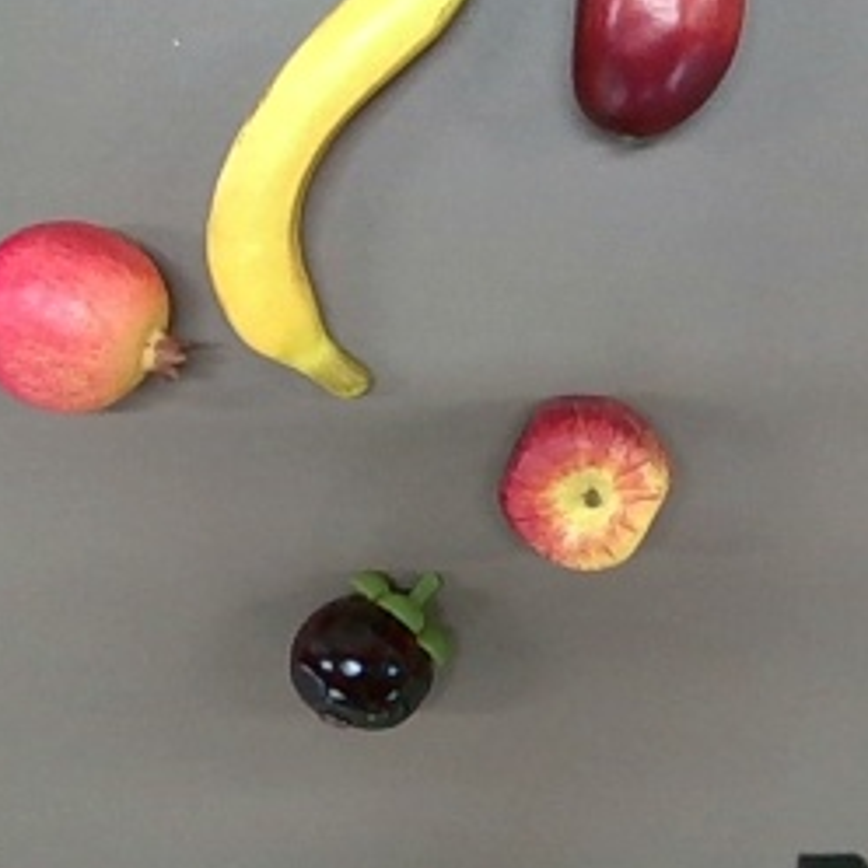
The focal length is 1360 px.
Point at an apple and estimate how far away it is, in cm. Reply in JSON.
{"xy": [586, 477], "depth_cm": 53.8}
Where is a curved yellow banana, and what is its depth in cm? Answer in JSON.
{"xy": [404, 5], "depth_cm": 52.6}
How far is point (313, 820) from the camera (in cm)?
64.0
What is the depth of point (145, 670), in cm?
62.6
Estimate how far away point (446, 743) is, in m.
0.629
